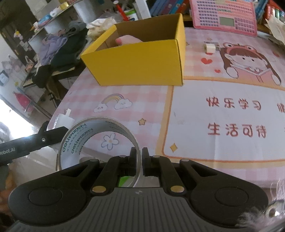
### What's the depth to the table located at (222, 153) (cm)? Roughly is fine. Digits only.
19

### Judge whether the point at (203, 95) lies more than 50 centimeters away from the camera. Yes or no?
no

### what depth is the small white plug located at (211, 47) at
Give it in cm. Roughly is fine. Digits only.
31

### Using depth, how far is the small white plug located at (211, 47) from the table located at (222, 153) (cm)? Roughly is fine. Digits only.
31

### depth from camera for the point at (156, 106)
Give it in cm. Roughly is fine. Digits only.
28

### The tape roll located at (100, 141) is how far from the camera (cm)? Roughly is fine. Digits only.
28

### Depth check: which is nearer the camera, the point at (66, 46) or the point at (104, 101)?
point at (104, 101)

